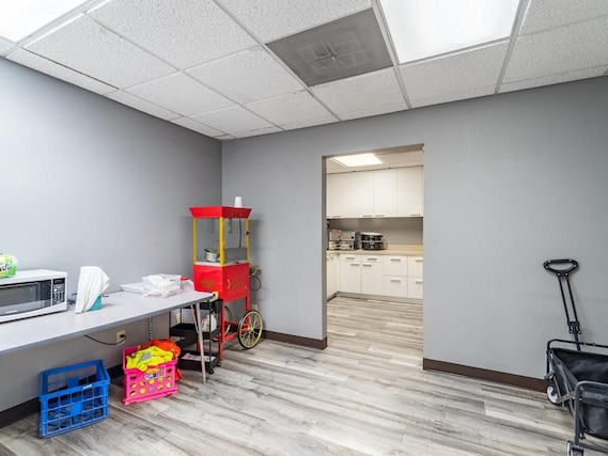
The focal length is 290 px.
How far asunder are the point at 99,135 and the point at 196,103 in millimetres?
882

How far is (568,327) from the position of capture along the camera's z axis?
90.7 inches

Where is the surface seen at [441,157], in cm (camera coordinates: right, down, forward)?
(132, -67, 279)

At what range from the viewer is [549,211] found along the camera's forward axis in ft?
7.97

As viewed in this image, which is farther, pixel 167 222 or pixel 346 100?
pixel 167 222

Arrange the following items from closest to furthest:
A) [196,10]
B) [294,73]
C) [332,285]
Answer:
[196,10] < [294,73] < [332,285]

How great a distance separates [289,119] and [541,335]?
3.06m

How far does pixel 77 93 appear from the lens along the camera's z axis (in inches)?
95.6

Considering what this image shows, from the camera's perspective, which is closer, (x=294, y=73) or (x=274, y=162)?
(x=294, y=73)

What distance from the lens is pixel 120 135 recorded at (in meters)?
2.75

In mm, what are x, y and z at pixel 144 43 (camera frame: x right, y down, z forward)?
(-1002, -1163, 1839)

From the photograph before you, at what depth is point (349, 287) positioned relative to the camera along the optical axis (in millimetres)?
5717

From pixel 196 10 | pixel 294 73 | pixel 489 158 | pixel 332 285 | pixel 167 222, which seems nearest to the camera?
pixel 196 10

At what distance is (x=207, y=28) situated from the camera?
1.70m

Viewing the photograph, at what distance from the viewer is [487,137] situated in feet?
8.58

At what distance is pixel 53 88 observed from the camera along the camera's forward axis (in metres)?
2.28

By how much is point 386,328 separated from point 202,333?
2.47m

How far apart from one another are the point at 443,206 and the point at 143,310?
2.71m

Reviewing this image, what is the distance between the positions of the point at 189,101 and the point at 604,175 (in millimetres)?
3512

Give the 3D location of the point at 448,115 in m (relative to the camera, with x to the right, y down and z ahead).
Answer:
(1.36, -1.06, 2.75)

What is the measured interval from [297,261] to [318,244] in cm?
35

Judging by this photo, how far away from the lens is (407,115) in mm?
2918
